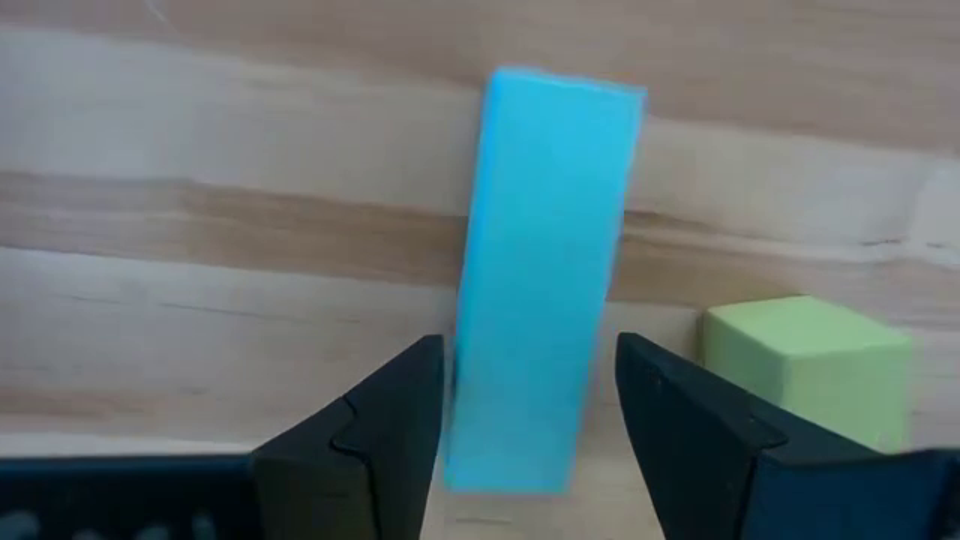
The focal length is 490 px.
length the mint-teal bar please
Answer in centimetres. Digits only. 9.0
If I'm looking through this camera, how far away is the mint-teal bar, in centimetres? Digits only. 10.0
How wide does the mint-teal bar measure, in centimetres? Digits only. 3.0
In three-dimensional space, how far apart are the mint-teal bar at column 542, row 285 and the lime green cube at column 812, row 368, in centimetres? Digits only. 5.7
